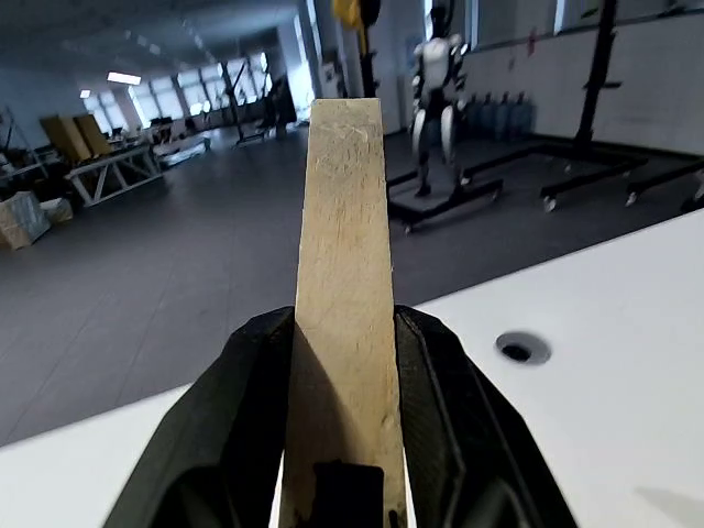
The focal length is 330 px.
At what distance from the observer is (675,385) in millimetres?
313

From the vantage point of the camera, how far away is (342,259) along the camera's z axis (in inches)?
3.88

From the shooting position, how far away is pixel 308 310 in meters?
0.091

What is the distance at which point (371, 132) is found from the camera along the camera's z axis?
12.2cm

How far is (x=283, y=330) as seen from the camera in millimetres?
79

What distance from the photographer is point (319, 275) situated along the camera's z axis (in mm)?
96

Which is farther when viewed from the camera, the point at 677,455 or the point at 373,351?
the point at 677,455

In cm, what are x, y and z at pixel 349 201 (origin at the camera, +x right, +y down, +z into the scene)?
(-0.1, -2.8, 10.9)

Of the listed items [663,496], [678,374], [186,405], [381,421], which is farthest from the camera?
[678,374]

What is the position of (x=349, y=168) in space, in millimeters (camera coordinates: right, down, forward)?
(-1, -41, 115)

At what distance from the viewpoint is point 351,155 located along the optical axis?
11.8 centimetres

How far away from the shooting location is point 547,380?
348mm

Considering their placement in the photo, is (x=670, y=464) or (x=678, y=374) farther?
(x=678, y=374)

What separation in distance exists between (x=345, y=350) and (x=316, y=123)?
0.286 ft

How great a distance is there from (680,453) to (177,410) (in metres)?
0.370

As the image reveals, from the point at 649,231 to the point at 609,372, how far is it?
1.105 ft

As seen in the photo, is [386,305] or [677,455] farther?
[677,455]

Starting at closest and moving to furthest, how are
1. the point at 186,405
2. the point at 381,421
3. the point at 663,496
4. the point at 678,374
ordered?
the point at 186,405 < the point at 381,421 < the point at 663,496 < the point at 678,374

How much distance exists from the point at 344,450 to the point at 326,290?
0.133 ft

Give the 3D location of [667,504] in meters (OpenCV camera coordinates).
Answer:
(0.224, 0.153, 0.231)

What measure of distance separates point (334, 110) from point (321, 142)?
17 millimetres

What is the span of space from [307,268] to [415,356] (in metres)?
0.042

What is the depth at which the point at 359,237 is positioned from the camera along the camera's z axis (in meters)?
0.102
